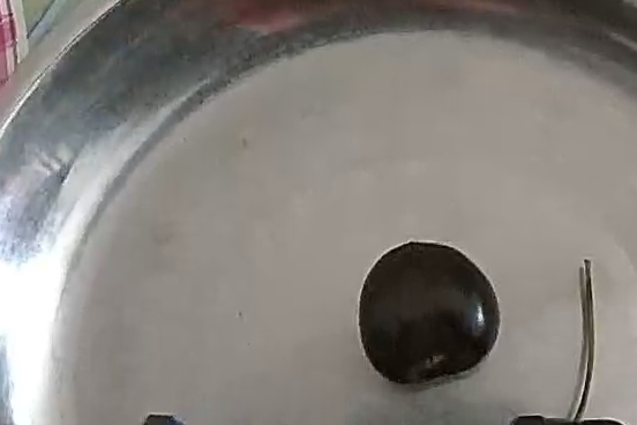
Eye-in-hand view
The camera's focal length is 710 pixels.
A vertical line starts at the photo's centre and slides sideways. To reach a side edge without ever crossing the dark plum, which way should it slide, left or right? Left.
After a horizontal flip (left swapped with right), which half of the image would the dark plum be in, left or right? Left.
